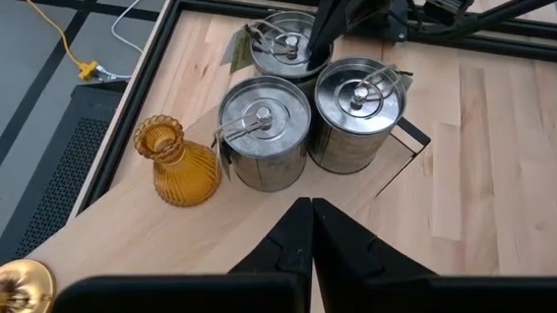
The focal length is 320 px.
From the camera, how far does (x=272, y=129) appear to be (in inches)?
10.16

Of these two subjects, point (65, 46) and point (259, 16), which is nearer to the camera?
point (259, 16)

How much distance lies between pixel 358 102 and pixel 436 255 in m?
0.296

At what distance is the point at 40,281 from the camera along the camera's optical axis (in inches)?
11.21

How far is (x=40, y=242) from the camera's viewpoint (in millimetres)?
604

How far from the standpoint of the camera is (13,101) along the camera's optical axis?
4.954 ft

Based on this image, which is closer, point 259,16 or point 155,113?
point 155,113

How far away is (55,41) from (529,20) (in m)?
1.968

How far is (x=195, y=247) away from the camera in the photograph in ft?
0.994

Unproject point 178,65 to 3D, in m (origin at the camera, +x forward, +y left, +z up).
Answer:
(0.566, 0.177, 0.161)

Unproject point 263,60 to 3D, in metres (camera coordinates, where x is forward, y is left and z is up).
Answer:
(0.284, 0.014, 0.085)

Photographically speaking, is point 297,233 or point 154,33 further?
point 154,33

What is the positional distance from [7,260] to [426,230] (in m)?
0.737

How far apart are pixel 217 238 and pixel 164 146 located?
4.11 inches

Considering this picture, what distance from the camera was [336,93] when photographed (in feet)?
0.883

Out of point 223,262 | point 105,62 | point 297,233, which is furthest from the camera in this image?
point 105,62

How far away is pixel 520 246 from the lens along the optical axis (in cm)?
44.3

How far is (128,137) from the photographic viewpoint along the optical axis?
1.653 ft

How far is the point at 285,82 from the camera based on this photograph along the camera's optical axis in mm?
268

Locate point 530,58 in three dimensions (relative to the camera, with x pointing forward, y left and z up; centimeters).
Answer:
(57.7, -46.8, 18.1)

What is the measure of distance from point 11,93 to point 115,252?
5.592 feet

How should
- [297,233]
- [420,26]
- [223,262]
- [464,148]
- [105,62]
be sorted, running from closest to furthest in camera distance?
1. [297,233]
2. [223,262]
3. [464,148]
4. [420,26]
5. [105,62]

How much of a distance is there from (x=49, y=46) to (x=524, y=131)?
2001 mm
